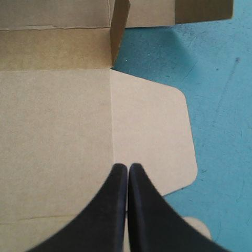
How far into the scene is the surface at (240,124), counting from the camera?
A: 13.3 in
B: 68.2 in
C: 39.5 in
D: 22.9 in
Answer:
A
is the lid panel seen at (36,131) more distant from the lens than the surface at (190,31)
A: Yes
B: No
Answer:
B
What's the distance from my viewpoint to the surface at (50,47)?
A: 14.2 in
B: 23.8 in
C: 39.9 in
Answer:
A
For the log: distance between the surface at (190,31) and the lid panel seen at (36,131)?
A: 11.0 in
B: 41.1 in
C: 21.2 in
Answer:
A
